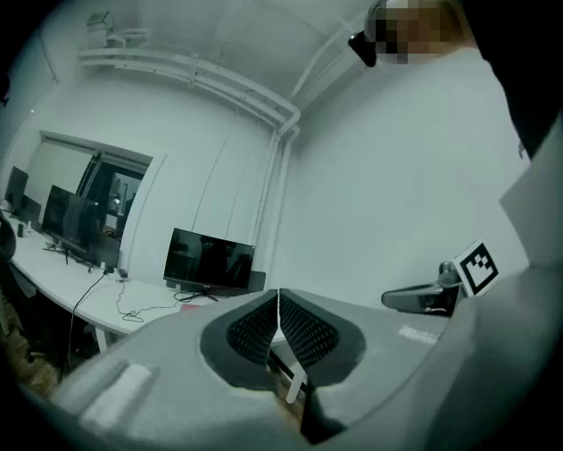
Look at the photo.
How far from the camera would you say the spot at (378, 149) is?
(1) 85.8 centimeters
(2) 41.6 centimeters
1
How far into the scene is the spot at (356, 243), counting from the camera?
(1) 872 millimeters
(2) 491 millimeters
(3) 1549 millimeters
1
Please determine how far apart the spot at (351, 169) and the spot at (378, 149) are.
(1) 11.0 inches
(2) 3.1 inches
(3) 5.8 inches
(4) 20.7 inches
1
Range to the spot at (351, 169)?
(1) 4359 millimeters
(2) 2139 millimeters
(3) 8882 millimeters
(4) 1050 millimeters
4
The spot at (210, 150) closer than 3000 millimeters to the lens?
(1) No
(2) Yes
2
